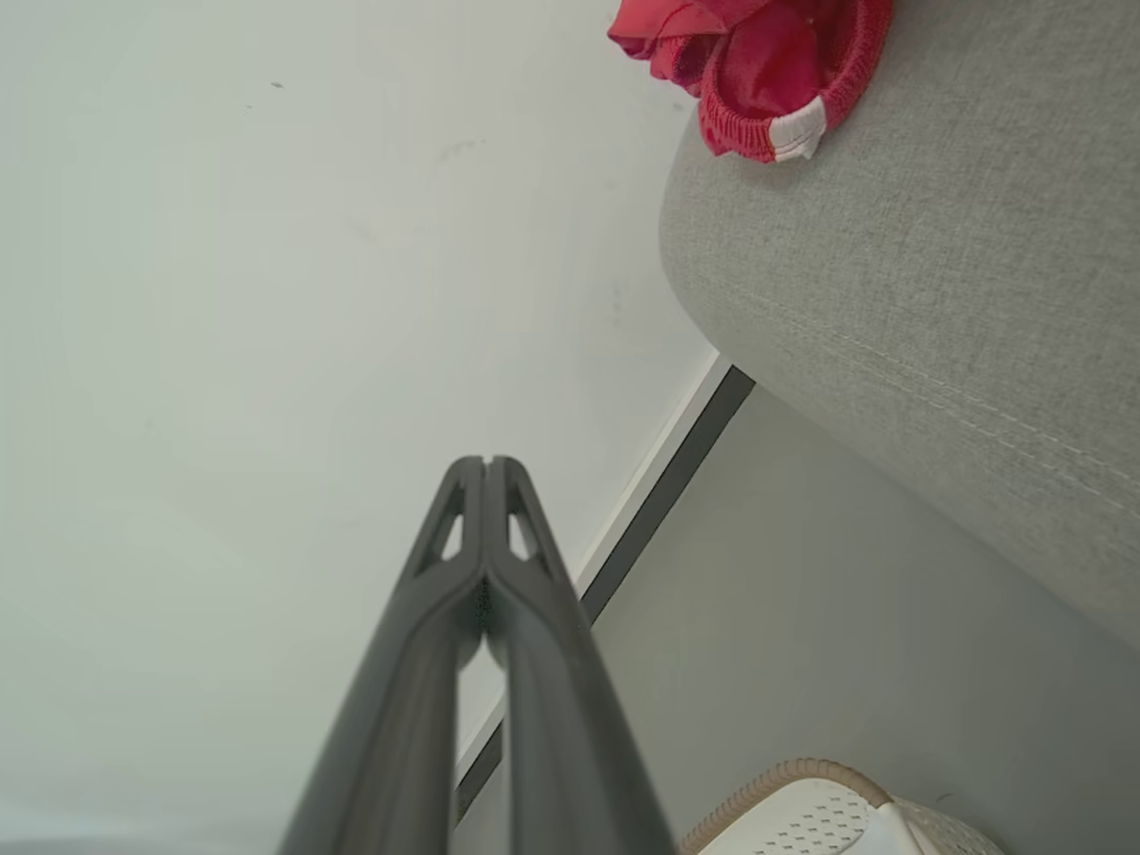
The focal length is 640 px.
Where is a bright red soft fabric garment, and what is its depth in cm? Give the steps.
Position in the image: (753, 16)
Endpoints: (611, 37), (883, 37)
Size in the image = 883 - 611 = 272 px
True size ≈ 10.9 cm
Distance from the camera = focal length * true size / size in the image = 640 * 10.9 / 272 = 25.6 cm
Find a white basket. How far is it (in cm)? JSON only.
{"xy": [812, 811], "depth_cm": 38.9}
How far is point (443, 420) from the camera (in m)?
0.71
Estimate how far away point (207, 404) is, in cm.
66.6
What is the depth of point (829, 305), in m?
0.25
